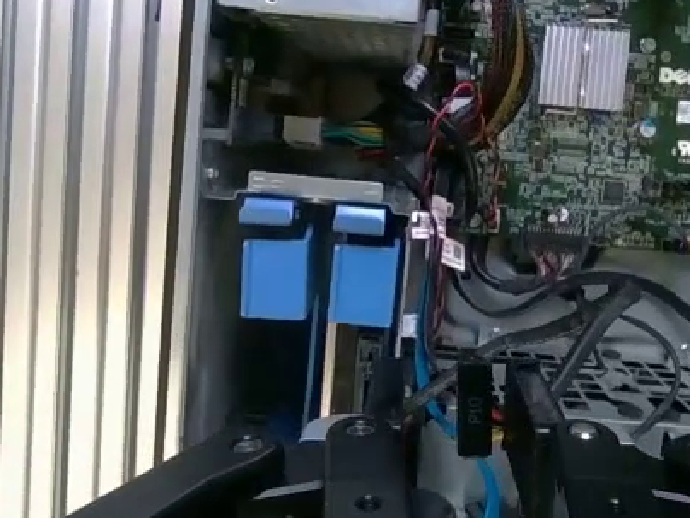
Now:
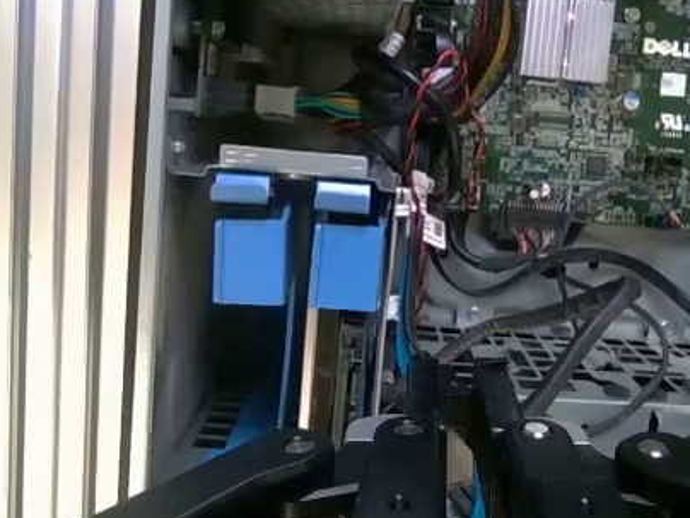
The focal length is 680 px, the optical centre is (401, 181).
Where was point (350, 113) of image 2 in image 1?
[373, 141]
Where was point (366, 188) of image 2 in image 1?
[381, 212]
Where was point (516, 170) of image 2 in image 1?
[535, 195]
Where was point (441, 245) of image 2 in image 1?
[460, 267]
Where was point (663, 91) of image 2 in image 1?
[680, 118]
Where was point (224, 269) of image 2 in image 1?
[251, 285]
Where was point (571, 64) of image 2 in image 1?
[588, 93]
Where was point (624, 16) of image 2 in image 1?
[640, 46]
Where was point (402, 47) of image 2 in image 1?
[425, 77]
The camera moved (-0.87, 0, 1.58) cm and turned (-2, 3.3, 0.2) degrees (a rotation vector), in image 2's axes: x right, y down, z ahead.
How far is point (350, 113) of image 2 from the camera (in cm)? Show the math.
Match in image 1: (373, 141)
Lens distortion: small
Corrected for the turn = (373, 141) rotated by (2, -3.3, -0.2) degrees = (333, 117)
Disparity in x = 333 - 350 = -17 px
Pixels from centre = 333 - 401 = -68 px
Depth = (focal length * move right - pixels from centre * move ahead) / disparity = (680 * (-0.87) - (-68) * 1.58) / (-17) = (-591.6 - (-107.44)) / (-17) = -484.16 / (-17) = 28.5 cm
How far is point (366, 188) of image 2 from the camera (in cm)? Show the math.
Match in image 1: (381, 212)
Lens distortion: small
Corrected for the turn = (381, 212) rotated by (2, -3.3, -0.2) degrees = (342, 188)
Disparity in x = 342 - 366 = -24 px
Pixels from centre = 342 - 401 = -59 px
Depth = (focal length * move right - pixels from centre * move ahead) / disparity = (680 * (-0.87) - (-59) * 1.58) / (-24) = (-591.6 - (-93.22)) / (-24) = -498.38 / (-24) = 20.8 cm
